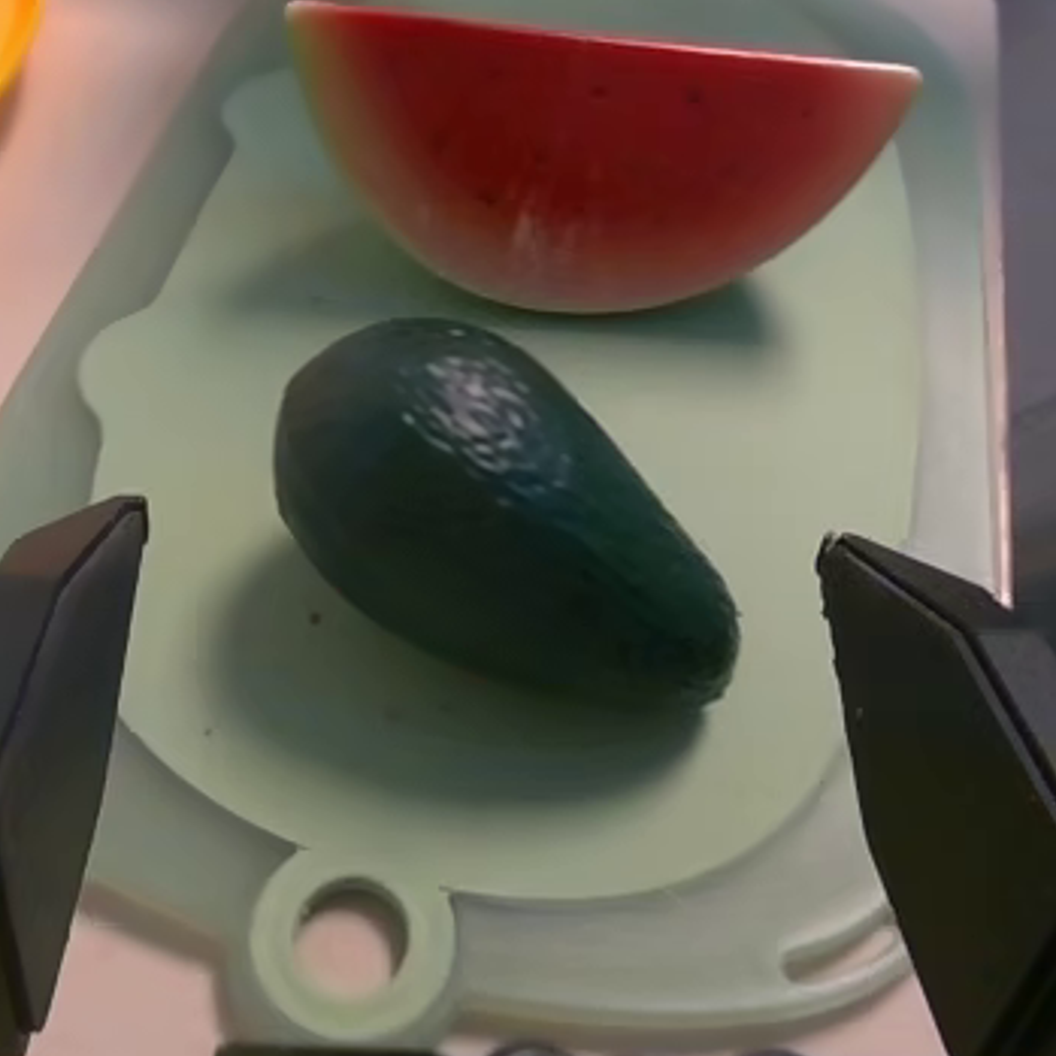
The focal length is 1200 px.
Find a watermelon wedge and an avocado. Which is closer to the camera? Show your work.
Watermelon wedge: at (555, 170), depth ≈ 23.7 cm
Avocado: at (455, 491), depth ≈ 17.6 cm
Compare the depths: 17.6 < 23.7
Answer: avocado
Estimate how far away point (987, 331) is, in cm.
26.1
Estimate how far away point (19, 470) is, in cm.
24.7
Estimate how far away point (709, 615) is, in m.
0.185
